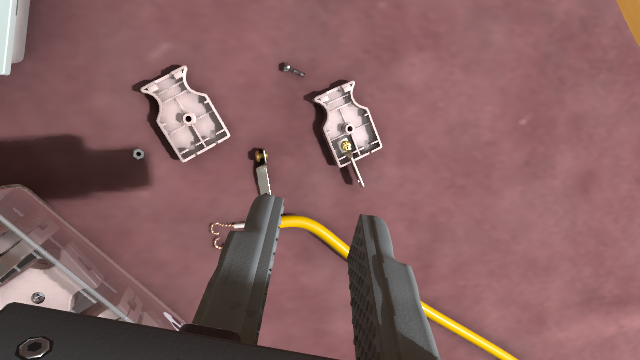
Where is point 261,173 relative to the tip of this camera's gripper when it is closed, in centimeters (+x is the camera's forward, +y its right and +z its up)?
(8.8, -3.3, 2.2)

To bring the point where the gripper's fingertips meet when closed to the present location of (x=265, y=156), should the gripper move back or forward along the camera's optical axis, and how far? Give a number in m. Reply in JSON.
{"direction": "forward", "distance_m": 0.083}

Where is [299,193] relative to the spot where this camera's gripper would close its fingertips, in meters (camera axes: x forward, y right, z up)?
(0.099, -0.011, 0.010)

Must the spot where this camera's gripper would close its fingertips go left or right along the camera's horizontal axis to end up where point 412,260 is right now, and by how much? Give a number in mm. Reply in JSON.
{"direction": "right", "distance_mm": 63}

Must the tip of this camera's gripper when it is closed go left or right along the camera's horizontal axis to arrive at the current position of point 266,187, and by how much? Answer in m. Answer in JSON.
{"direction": "left", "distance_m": 0.030}

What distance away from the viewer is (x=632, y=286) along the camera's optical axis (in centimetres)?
34.4

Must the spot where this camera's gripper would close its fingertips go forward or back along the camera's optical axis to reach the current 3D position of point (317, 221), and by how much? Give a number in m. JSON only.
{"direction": "forward", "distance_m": 0.105}

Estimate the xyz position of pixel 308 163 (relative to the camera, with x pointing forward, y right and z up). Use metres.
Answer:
(0.261, -0.007, 0.010)

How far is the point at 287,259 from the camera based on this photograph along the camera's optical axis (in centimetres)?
26.8

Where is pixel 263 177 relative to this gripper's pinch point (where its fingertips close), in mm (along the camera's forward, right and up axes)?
(89, -31, 20)

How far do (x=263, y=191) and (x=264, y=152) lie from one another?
2.4 centimetres

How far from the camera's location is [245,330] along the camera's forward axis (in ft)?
0.312

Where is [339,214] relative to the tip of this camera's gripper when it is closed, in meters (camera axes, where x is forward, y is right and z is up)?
(0.108, 0.013, -0.003)

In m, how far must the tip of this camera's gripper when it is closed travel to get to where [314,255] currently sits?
0.112

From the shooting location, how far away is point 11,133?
220 millimetres

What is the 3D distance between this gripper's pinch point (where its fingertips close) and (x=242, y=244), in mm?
45

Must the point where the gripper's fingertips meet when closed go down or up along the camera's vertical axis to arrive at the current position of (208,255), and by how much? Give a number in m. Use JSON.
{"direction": "down", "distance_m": 0.026}

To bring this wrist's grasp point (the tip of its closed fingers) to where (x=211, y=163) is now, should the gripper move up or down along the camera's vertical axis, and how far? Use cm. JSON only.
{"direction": "up", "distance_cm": 2.7}
